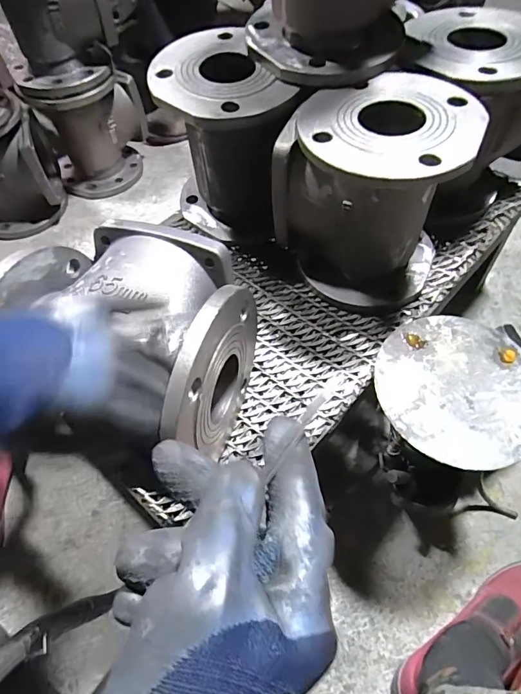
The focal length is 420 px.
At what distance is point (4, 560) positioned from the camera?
581 millimetres

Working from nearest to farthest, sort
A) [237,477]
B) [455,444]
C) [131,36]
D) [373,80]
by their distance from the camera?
1. [237,477]
2. [455,444]
3. [373,80]
4. [131,36]

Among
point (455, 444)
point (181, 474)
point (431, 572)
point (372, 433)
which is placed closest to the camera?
point (181, 474)

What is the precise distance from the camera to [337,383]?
0.48m

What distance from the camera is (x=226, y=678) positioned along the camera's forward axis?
129 mm

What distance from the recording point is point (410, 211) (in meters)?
0.44

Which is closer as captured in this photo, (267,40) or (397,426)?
(397,426)

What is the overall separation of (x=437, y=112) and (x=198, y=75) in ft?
0.87

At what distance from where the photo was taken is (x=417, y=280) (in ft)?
1.73

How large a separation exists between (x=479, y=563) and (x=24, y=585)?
1.986ft

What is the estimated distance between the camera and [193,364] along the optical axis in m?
0.30

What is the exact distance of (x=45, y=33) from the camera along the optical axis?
0.75 meters

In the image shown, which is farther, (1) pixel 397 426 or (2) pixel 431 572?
(2) pixel 431 572

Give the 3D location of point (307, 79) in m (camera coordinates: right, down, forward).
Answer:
(0.050, -0.282, 0.442)

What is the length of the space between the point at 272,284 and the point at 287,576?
1.437ft

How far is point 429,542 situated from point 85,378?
518mm

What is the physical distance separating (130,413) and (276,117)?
348 mm

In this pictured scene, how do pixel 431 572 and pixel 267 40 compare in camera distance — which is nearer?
pixel 267 40

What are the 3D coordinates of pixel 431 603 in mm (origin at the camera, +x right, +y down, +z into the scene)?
(216, 324, 529)

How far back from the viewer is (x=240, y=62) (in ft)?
1.57

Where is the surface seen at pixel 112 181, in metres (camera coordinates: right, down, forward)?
(-0.345, -0.388, 0.982)

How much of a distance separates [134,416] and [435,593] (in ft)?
1.58

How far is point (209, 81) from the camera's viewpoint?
0.47 metres
